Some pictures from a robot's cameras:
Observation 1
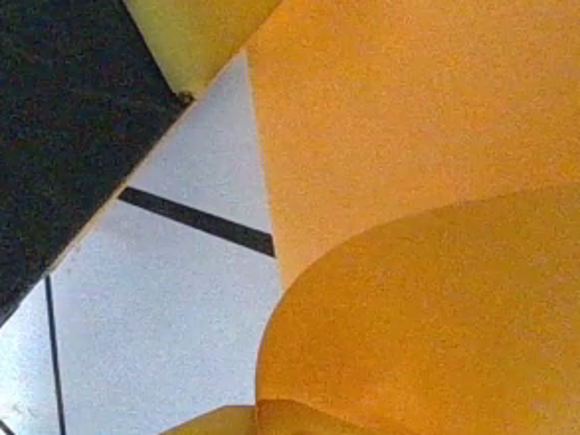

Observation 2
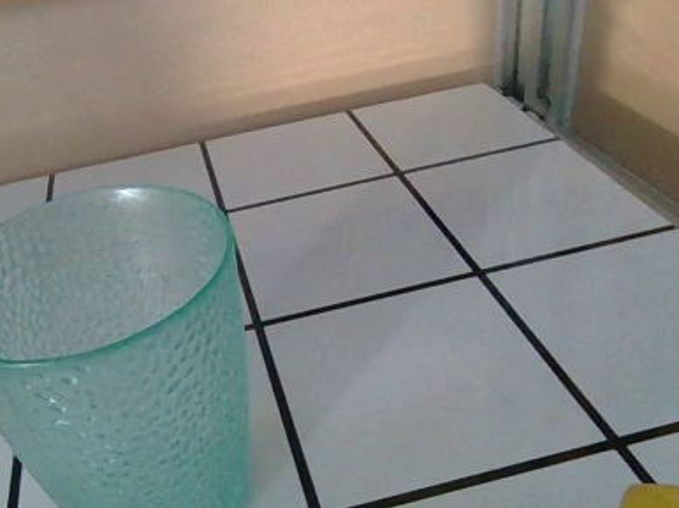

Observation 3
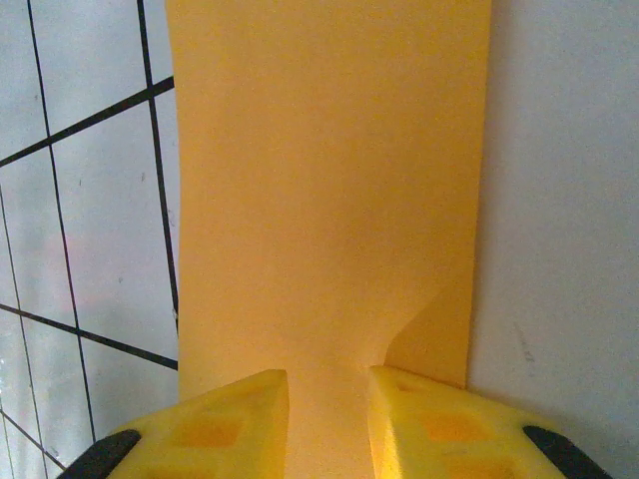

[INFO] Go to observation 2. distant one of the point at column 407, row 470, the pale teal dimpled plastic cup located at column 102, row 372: point at column 407, row 470
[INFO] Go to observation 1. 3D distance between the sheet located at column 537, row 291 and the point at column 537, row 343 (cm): 0.6
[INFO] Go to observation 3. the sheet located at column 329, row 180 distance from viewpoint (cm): 9.1
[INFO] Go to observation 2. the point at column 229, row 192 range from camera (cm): 39.4
